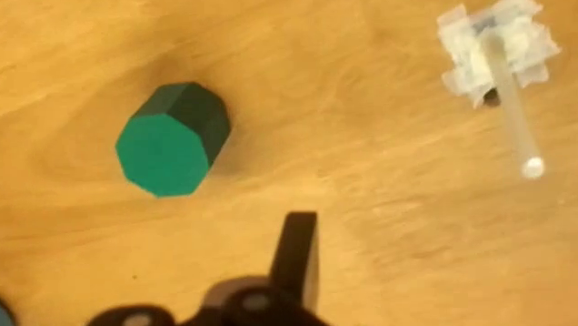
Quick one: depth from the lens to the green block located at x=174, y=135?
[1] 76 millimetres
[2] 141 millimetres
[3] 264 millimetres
[3]
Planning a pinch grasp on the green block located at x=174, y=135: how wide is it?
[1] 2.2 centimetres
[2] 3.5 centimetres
[2]
